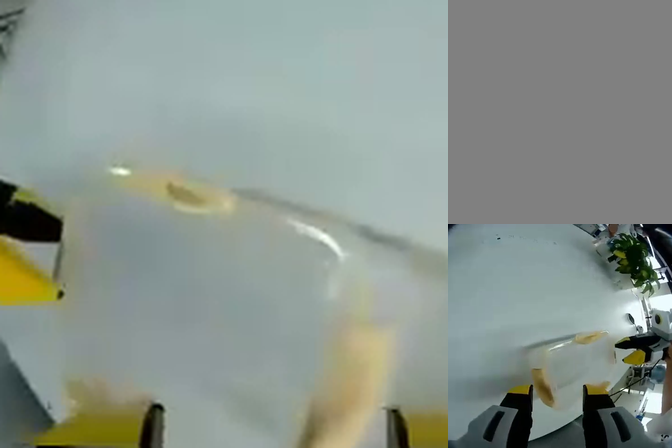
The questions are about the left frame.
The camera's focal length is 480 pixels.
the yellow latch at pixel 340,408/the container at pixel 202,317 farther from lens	the container
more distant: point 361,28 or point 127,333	point 127,333
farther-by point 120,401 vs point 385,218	122 millimetres
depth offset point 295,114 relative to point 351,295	38 millimetres
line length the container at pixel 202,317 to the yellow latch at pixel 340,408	101 millimetres
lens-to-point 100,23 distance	442 millimetres
